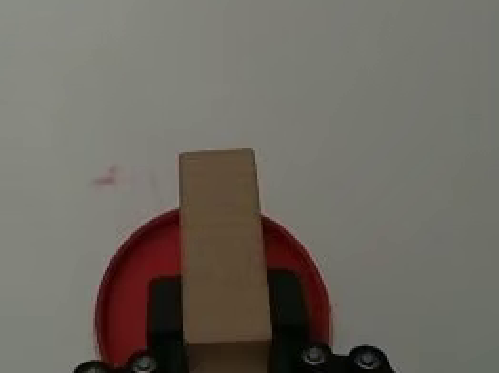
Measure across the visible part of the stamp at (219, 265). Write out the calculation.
Physical size ≈ 1.8 cm
Edge pixels: (182, 267), (265, 263)
Size in pixels = √((265 − 182)² + (267 − 263)²) = 83 px
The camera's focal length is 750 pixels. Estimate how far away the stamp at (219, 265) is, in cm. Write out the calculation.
Depth = focal length × physical size ÷ size in pixels = 750 × 1.8 ÷ 83 = 16.3 cm
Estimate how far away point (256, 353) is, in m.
0.16
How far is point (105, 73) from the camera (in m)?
0.26
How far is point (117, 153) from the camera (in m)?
0.24
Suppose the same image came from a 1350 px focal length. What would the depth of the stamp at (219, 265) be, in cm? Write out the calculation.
Depth = focal length × physical size ÷ size in pixels = 1350 × 1.8 ÷ 83 = 29.3 cm
